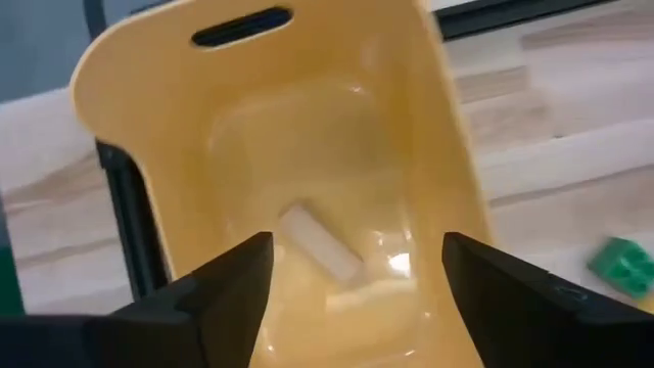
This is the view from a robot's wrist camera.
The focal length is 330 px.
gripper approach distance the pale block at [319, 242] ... 13.8 centimeters
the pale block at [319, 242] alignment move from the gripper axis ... 1.9 centimeters left, 7.7 centimeters down
